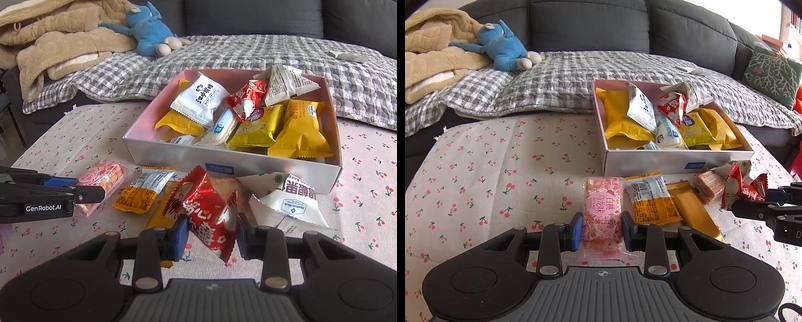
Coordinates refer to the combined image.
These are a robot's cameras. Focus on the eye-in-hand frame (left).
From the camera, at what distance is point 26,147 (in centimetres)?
117.2

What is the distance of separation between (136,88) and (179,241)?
1.385 feet

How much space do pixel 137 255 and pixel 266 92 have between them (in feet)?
0.874

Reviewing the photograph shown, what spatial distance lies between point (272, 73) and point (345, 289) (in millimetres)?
282

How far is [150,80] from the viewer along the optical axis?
1.478 ft

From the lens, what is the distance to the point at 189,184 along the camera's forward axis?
0.149 meters

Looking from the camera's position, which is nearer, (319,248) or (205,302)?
(205,302)

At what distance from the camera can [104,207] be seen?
0.245 m

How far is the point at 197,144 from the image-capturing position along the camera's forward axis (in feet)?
0.883

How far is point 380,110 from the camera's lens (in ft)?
0.906

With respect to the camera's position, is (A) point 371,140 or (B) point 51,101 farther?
(B) point 51,101

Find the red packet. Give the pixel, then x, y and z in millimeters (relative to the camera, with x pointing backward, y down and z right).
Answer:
(209, 215), at (-124, 31, 6)

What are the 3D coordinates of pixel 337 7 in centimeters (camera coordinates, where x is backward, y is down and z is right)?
(-55.2, -59.4, 51.5)

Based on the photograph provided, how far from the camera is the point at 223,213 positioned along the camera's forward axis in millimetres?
123

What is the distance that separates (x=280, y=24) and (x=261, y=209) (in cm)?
78.4

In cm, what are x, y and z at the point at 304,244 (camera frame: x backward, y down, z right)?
(-8.0, 3.5, 4.4)

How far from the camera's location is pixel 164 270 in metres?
0.171

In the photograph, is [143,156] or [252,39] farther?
[252,39]
